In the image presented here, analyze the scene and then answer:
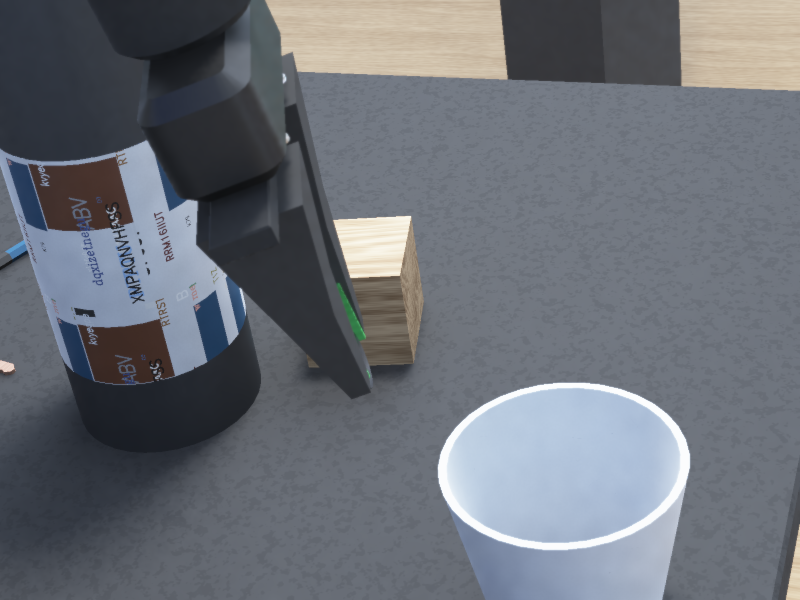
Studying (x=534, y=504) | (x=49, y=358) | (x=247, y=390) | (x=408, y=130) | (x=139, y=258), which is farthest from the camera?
(x=408, y=130)

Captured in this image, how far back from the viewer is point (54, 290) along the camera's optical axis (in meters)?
0.67

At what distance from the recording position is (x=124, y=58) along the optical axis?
1.997 ft

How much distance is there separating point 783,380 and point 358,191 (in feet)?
0.94

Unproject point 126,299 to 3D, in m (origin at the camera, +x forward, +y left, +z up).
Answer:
(0.663, 0.117, 0.000)

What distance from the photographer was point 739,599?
59.3cm

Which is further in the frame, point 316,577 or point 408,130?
point 408,130

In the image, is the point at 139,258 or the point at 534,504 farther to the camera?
the point at 139,258

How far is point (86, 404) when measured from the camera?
2.338ft

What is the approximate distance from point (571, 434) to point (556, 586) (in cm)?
7.9

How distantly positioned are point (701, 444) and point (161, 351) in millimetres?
238

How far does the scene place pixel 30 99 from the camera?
2.001 ft

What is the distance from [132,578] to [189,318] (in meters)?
0.12

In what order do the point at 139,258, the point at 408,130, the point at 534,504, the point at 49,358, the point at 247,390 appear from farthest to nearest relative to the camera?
1. the point at 408,130
2. the point at 49,358
3. the point at 247,390
4. the point at 139,258
5. the point at 534,504

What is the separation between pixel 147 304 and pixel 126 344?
0.02 m

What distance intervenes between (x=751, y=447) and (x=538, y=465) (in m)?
0.11

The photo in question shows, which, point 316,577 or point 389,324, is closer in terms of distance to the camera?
point 316,577

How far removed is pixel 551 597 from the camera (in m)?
0.54

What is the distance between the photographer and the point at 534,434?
1.958 ft

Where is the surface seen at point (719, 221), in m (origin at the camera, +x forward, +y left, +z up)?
(0.807, -0.166, 0.041)

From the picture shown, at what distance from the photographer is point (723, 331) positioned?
2.397 ft

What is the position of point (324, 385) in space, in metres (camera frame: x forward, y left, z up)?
(0.737, 0.036, -0.041)

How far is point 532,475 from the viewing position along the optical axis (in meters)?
0.60
